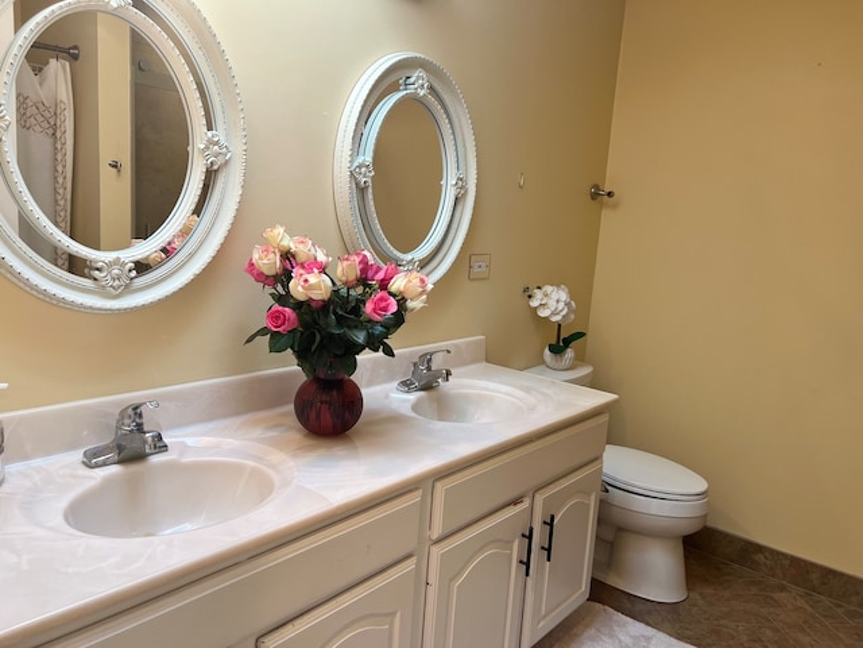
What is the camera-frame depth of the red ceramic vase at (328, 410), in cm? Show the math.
Edges: (293, 407), (363, 407)
True size across the view ≈ 15.0 cm
Apparent size = 363 - 293 = 70 px
Focal length ≈ 620 px
Distance = focal length × true size / apparent size = 620 × 15.0 / 70 = 132.9 cm
